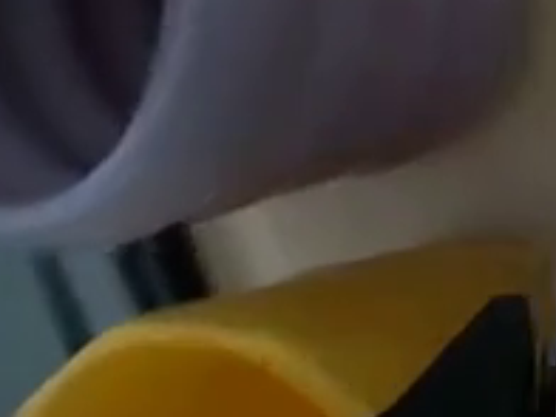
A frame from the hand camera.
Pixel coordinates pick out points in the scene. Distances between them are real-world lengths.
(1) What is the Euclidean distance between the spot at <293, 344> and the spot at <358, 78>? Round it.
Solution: 2 inches
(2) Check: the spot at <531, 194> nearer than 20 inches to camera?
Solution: Yes
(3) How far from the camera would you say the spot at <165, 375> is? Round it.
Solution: 6 inches
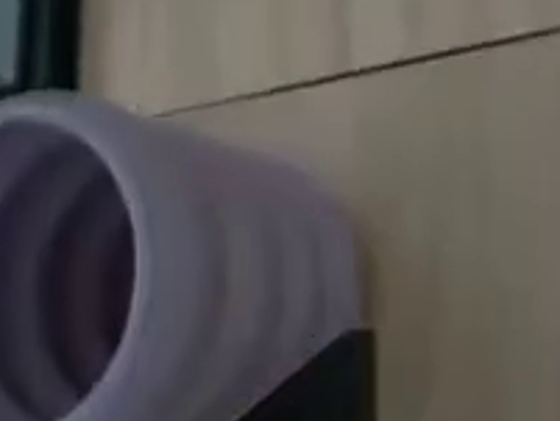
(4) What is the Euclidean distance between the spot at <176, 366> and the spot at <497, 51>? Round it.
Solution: 5 inches
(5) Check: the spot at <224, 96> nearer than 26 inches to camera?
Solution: Yes
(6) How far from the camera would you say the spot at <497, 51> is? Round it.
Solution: 11 inches
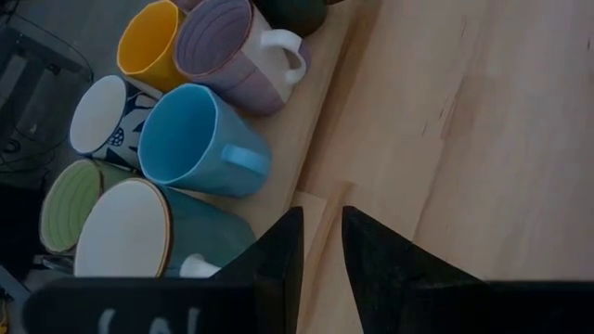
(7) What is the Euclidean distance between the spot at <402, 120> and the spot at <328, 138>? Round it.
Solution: 3 inches
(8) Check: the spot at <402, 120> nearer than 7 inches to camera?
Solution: No
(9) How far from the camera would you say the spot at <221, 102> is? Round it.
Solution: 10 inches
